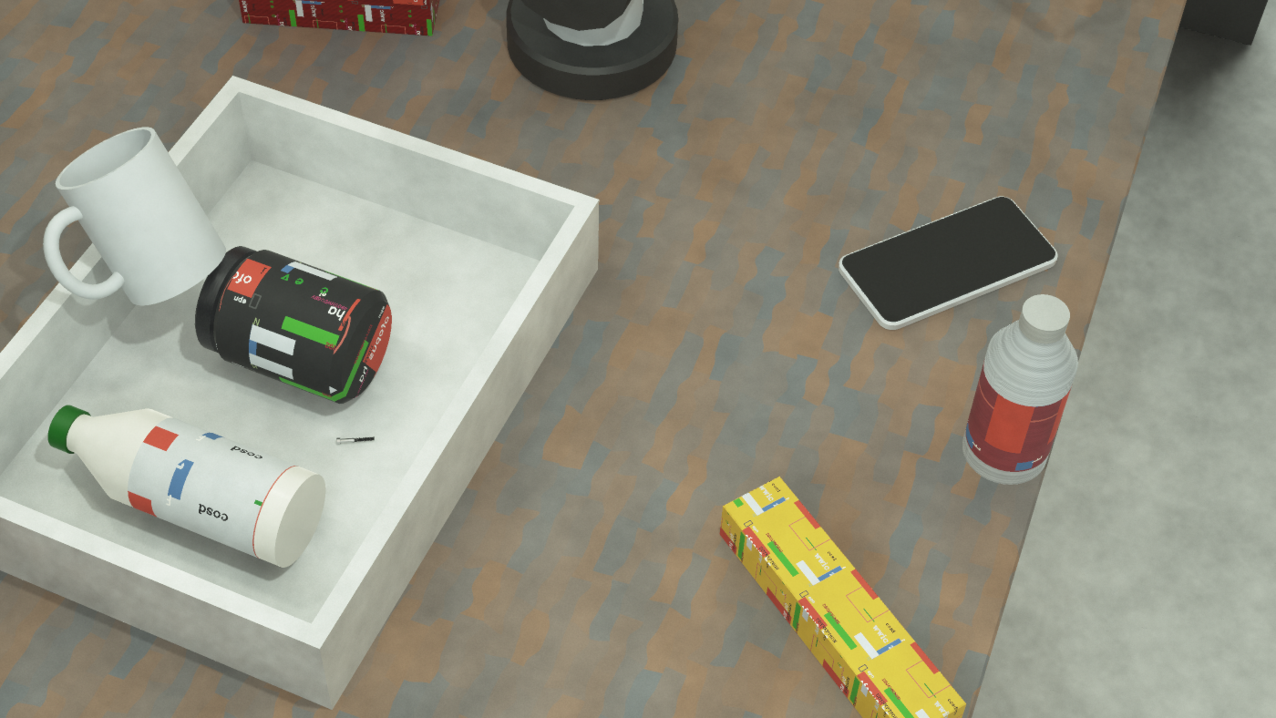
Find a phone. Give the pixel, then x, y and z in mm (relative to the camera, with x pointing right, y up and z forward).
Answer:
(947, 262), at (230, 71, 1414)

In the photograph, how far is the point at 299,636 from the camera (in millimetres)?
1126

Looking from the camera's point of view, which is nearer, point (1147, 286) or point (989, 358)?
point (989, 358)

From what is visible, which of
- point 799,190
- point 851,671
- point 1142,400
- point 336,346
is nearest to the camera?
point 851,671

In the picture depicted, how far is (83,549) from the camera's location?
1.160m

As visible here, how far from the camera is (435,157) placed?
1.375m

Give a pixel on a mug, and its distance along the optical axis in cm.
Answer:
(134, 220), 124.9 cm

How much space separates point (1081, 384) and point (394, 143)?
1106 millimetres

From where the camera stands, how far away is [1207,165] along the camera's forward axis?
2.452m

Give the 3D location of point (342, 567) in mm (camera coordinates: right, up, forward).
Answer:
(-193, -136, 1241)

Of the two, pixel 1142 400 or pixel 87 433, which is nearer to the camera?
pixel 87 433

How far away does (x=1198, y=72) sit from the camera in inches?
100.85

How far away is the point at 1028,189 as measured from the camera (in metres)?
1.475

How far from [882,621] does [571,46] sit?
56.1cm

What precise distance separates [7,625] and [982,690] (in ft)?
3.558

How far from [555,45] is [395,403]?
0.352m

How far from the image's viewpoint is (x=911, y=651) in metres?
1.176

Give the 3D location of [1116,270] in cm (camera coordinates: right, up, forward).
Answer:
(58.6, 10.9, 233.6)

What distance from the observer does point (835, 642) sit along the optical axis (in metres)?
1.179
